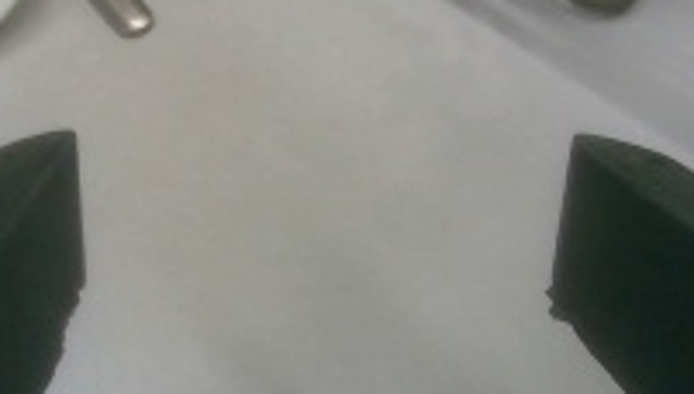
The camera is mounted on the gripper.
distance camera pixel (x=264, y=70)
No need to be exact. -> 9 in.
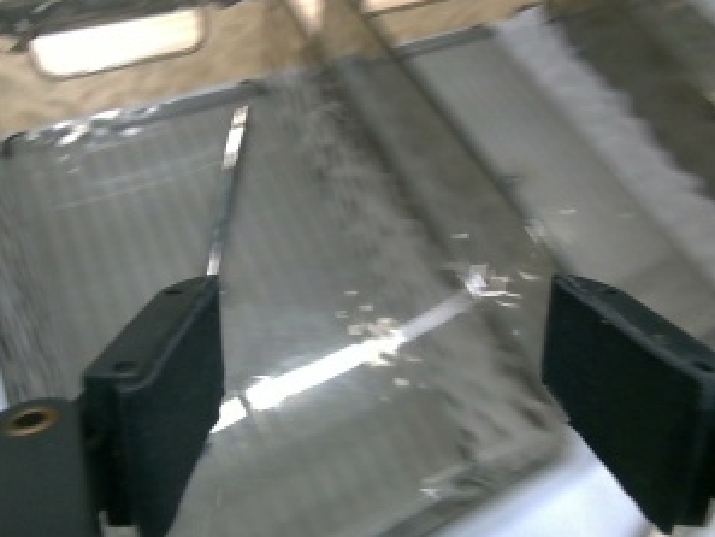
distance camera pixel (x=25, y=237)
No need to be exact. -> 10 in.
